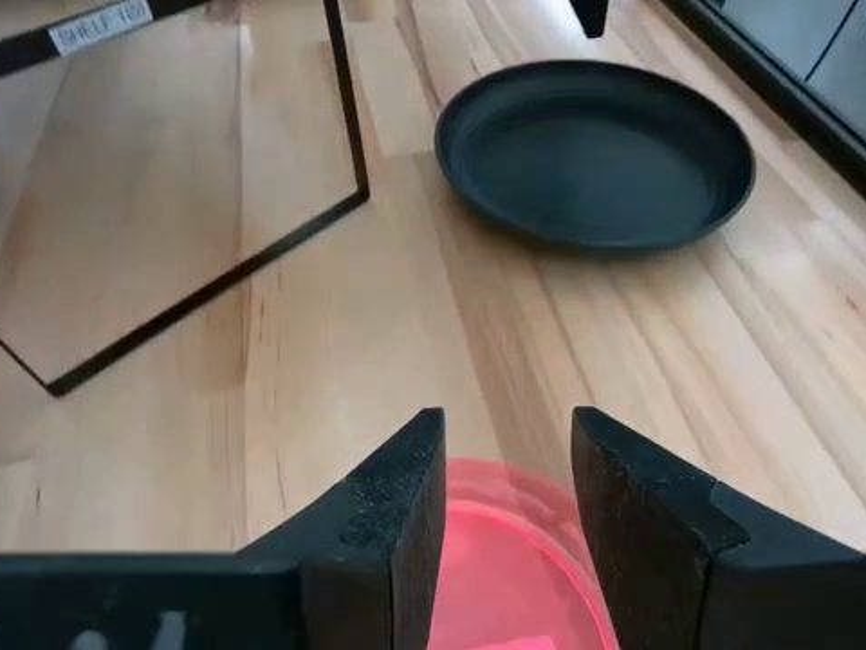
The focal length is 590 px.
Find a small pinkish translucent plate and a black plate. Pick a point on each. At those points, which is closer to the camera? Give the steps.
Small pinkish translucent plate: pixel (518, 593), depth: about 22.4 cm
Black plate: pixel (594, 156), depth: about 38.3 cm
Comparison: 22.4 < 38.3
Answer: small pinkish translucent plate
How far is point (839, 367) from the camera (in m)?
0.29
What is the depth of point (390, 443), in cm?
8.9
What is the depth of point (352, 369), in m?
0.29
